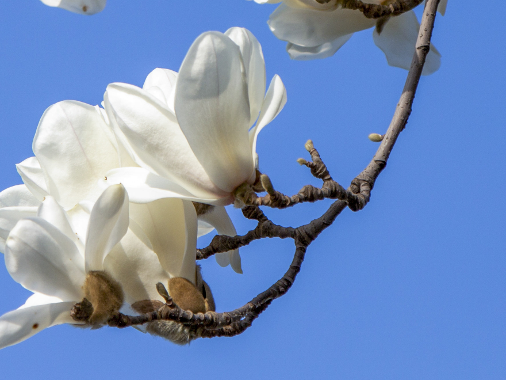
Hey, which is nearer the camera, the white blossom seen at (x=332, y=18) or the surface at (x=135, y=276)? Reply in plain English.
Of the white blossom seen at (x=332, y=18) and the surface at (x=135, y=276), the one in front from the camera's view is the surface at (x=135, y=276).
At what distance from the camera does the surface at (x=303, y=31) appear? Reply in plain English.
The depth of the surface at (x=303, y=31) is 33.2 in.
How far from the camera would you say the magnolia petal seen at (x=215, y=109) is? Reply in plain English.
The distance between the lens and the magnolia petal seen at (x=215, y=109) is 26.3 in.
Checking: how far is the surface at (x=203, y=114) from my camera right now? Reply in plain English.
Seen from the camera, the surface at (x=203, y=114) lies at a depth of 26.2 in.
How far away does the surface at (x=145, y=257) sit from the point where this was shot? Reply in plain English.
In this image, the depth of the surface at (x=145, y=257) is roughly 27.2 in.
